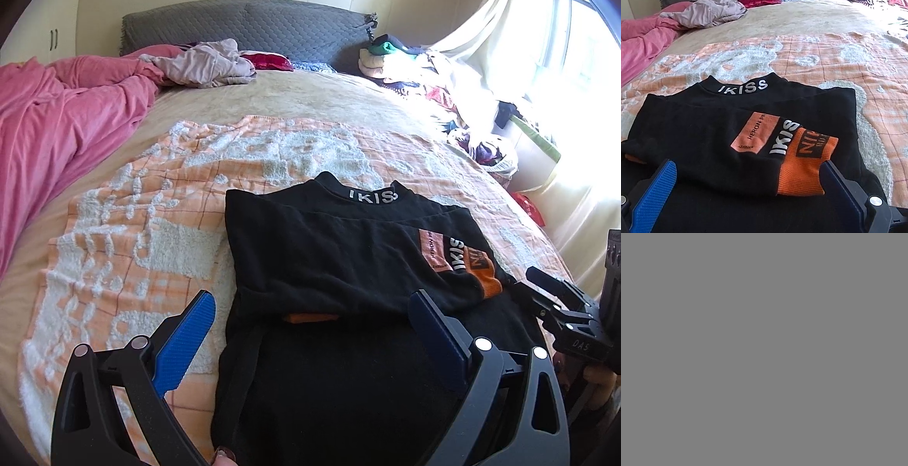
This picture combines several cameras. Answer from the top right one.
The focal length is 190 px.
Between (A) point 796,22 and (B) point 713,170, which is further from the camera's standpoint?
(A) point 796,22

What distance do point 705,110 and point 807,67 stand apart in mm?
240

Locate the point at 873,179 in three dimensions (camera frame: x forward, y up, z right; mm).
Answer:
(156, -64, 111)

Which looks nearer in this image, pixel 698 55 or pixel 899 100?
pixel 899 100

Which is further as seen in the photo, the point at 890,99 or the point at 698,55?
the point at 698,55

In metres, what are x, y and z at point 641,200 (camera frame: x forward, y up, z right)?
(0.066, -0.040, -0.056)

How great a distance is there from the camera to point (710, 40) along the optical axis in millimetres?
747

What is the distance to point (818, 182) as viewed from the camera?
168 millimetres

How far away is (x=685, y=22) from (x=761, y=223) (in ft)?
3.909

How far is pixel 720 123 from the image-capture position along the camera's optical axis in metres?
0.258

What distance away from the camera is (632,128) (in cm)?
27.9

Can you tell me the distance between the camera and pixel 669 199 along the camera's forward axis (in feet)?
0.570

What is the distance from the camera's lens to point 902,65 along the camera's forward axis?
1.130 feet

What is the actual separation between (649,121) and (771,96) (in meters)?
0.219

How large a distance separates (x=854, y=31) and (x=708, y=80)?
54.9cm

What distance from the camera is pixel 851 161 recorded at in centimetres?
17.9

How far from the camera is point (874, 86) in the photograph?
0.972 ft

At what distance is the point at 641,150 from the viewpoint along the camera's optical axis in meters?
0.219

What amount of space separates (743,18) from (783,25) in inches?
17.33

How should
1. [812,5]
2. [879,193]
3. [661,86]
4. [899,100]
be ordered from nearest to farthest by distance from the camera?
[879,193]
[899,100]
[661,86]
[812,5]

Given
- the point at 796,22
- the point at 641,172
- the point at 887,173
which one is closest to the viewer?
the point at 887,173

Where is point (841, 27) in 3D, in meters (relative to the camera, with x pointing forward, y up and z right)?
(0.620, 0.344, 0.309)

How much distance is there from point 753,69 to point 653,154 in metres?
0.291
